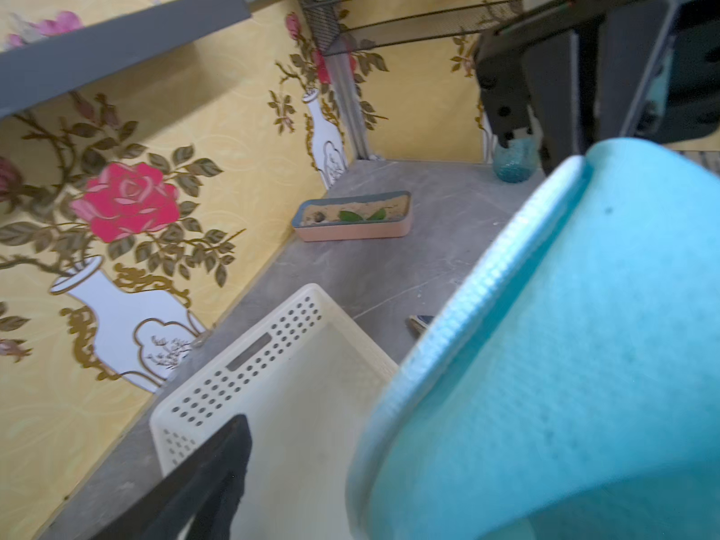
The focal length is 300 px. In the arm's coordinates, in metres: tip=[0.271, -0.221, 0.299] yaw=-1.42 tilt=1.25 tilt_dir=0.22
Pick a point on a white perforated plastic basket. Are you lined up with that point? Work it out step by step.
White perforated plastic basket: at (305, 372)
Spot straight below the gripper: (447, 530)
Offset right in the image ≈ -0.189 m
Offset up in the image ≈ 0.178 m
Image right, in the arm's axes = (cos(yaw), sin(yaw)) = (cos(-1.42), sin(-1.42)) = (0.150, -0.989)
Image up, in the arm's axes = (-sin(yaw), cos(yaw)) = (0.989, 0.150)
Move = offset right × image right + offset up × image up = -0.189 × (0.150, -0.989) + 0.178 × (0.989, 0.150) = (0.148, 0.214) m
Goal = tip + move = (0.271, -0.221) + (0.148, 0.214) = (0.419, -0.007) m
Length of the move = √(0.148² + 0.214²) = 0.260 m
Lined up (within 0.02 m)? 0.260 ≥ 0.02, so no
